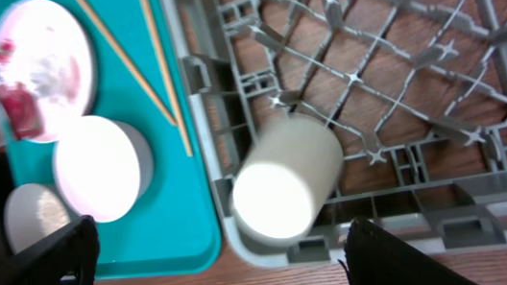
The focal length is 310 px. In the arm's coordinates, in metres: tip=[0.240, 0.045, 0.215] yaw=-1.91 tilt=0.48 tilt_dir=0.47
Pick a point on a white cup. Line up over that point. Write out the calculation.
White cup: pixel (288, 175)
Spot straight below the gripper: (289, 152)
Offset right in the picture ≈ 0.002 m
Offset up in the picture ≈ -0.011 m
Picture right, in the arm's axes = (cos(yaw), sin(yaw)) = (cos(-1.91), sin(-1.91)) = (-0.333, -0.943)
Picture up, in the arm's axes = (-sin(yaw), cos(yaw)) = (0.943, -0.333)
Move = offset right × picture right + offset up × picture up = 0.002 × (-0.333, -0.943) + (-0.011) × (0.943, -0.333) = (-0.011, 0.002) m
Goal = tip + move = (0.240, 0.045) + (-0.011, 0.002) = (0.229, 0.047) m
Distance to move = √((-0.011)² + 0.002²) = 0.011 m
Lined up already (within 0.02 m)? 0.011 < 0.02, so yes
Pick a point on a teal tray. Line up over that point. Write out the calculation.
Teal tray: pixel (162, 241)
Spot straight below the gripper: (289, 152)
Offset right in the picture ≈ -0.164 m
Offset up in the picture ≈ -0.142 m
Picture right, in the arm's axes = (cos(yaw), sin(yaw)) = (cos(-1.91), sin(-1.91)) = (-0.333, -0.943)
Picture up, in the arm's axes = (-sin(yaw), cos(yaw)) = (0.943, -0.333)
Move = offset right × picture right + offset up × picture up = -0.164 × (-0.333, -0.943) + (-0.142) × (0.943, -0.333) = (-0.079, 0.202) m
Goal = tip + move = (0.240, 0.045) + (-0.079, 0.202) = (0.161, 0.247) m
Distance to move = √((-0.079)² + 0.202²) = 0.217 m
Lined up already (within 0.02 m)? 0.217 ≥ 0.02, so no
